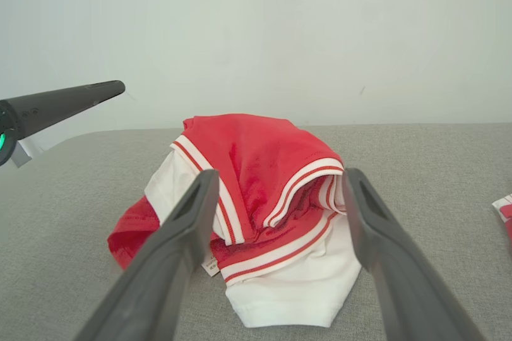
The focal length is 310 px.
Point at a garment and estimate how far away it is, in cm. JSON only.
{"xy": [259, 158], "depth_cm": 26.7}
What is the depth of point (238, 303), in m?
0.227
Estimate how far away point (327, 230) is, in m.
0.265
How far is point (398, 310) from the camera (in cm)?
6.5
